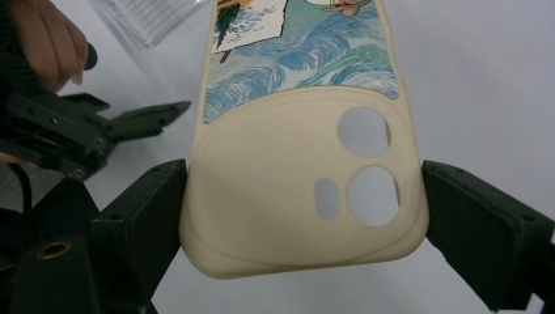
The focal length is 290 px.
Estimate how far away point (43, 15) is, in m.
0.18
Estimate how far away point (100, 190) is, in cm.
27.9
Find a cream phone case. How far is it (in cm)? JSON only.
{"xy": [301, 68], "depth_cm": 9.4}
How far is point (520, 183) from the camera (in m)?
0.22
